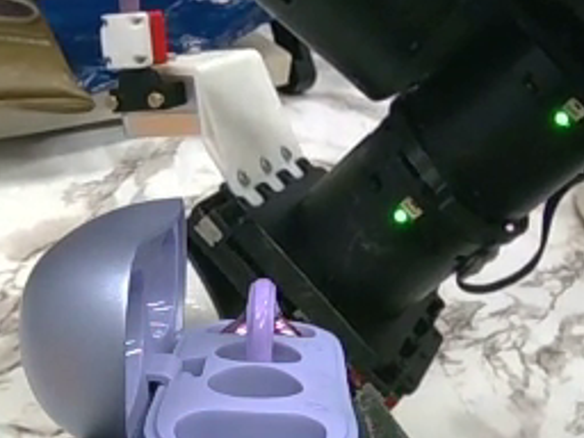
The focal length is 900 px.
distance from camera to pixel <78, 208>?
495 millimetres
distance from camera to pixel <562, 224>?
641 millimetres
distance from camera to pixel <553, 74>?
265 millimetres
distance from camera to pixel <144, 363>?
115 millimetres
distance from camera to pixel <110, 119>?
576 millimetres
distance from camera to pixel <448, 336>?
497 millimetres
